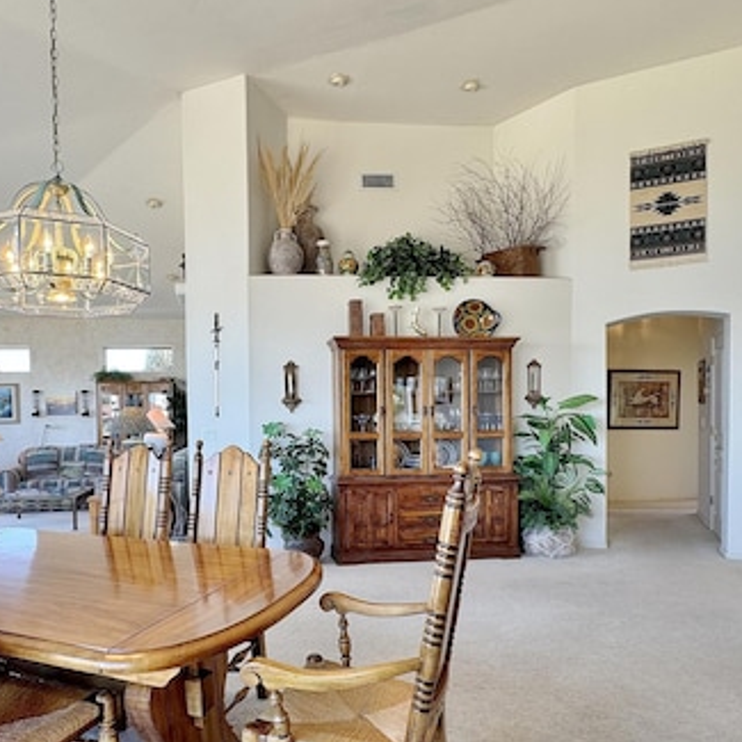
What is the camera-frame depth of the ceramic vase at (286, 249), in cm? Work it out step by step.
Opposite edges: (286, 227), (286, 276)
Real size across the view ≈ 39.6 cm
Size in the image = 276 - 227 = 49 px
Focal length ≈ 650 px
Distance = focal length · real size / size in the image = 650 · 39.6 / 49 = 525.3 cm
